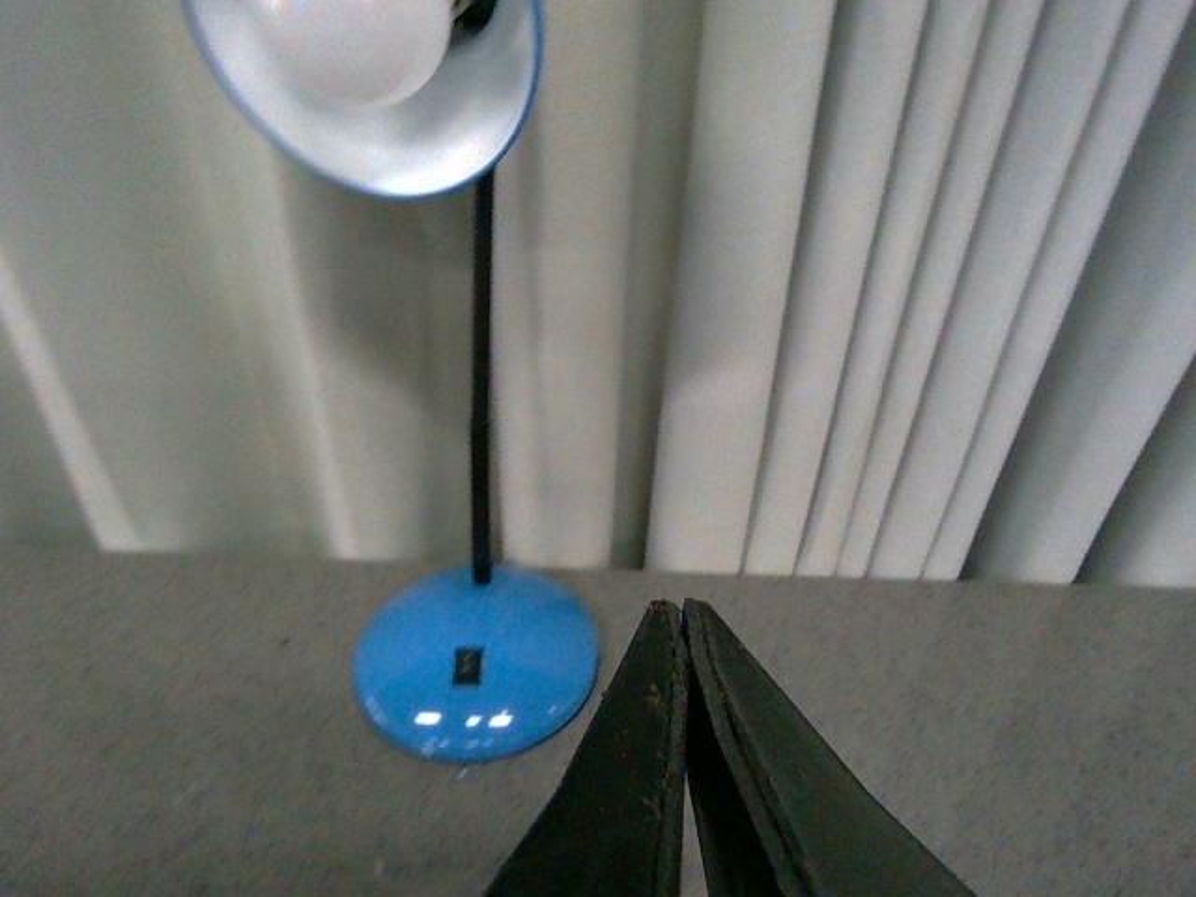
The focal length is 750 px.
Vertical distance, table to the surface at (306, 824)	0.0 cm
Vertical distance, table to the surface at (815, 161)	27.1 cm
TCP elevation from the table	26.0 cm
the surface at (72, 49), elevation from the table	30.6 cm
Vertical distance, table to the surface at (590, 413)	12.4 cm
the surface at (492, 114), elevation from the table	30.0 cm
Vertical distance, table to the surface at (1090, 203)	25.8 cm
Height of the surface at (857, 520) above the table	4.9 cm
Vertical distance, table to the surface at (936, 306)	20.1 cm
